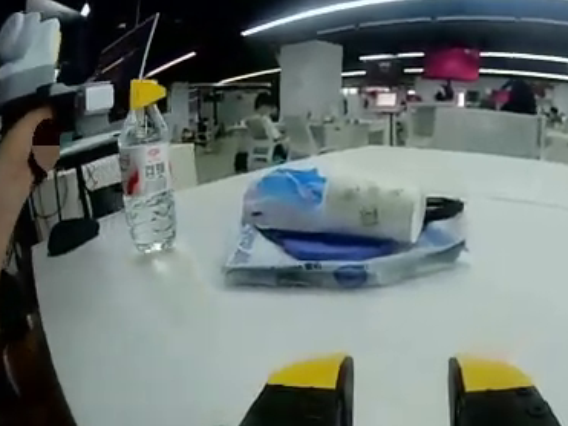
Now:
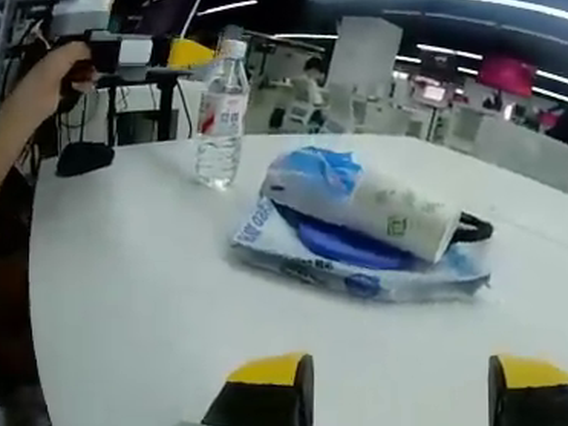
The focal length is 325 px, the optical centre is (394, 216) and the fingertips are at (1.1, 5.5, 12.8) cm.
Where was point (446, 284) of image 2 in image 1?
[426, 257]
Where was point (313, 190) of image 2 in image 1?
[289, 208]
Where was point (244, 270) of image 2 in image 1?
[241, 291]
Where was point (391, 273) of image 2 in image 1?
[375, 260]
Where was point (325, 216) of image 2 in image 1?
[305, 228]
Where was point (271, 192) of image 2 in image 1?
[253, 218]
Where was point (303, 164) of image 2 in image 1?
[275, 187]
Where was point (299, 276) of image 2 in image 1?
[293, 283]
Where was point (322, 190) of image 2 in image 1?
[297, 206]
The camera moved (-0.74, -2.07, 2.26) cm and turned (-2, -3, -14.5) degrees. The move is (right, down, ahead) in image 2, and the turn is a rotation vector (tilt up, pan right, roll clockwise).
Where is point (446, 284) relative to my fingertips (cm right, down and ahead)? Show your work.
In image 1: (426, 257)
Lens distortion: small
Without the rotation = (426, 257) rotated by (2, 3, 14.5) degrees = (433, 255)
Parallax in y = 255 - 284 = -29 px
Pixels from centre = 255 - 216 = 39 px
Depth = (focal length * move down - pixels from centre * move ahead) / parallax = (325 * (-2.07) - 39 * 2.26) / (-29) = (-672.75 - 88.14) / (-29) = -760.89 / (-29) = 26.2 cm
Right of the camera = (x - centre x) * depth / focal length = (446 - 394) * 26.2 / 325 = 4.2 cm
Down from the camera = (y - centre y) * depth / focal length = (284 - 216) * 26.2 / 325 = 5.5 cm
From the fingertips = (right, down, depth) - fingertips = (4.2, 5.5, 26.2) - (1.1, 5.5, 12.8) = (3.1, 0.0, 13.4) cm
Between the fingers? no
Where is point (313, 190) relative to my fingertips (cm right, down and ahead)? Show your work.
In image 1: (289, 208)
Lens distortion: too large to triangulate
Estimated depth ~ 29.1 cm
Right of the camera ~ -7.5 cm
Down from the camera ~ -2.4 cm
From the fingertips = (right, down, depth) - fingertips = (-7.5, -2.4, 29.1) - (1.1, 5.5, 12.8) = (-8.6, -7.9, 16.3) cm
Between the fingers? no
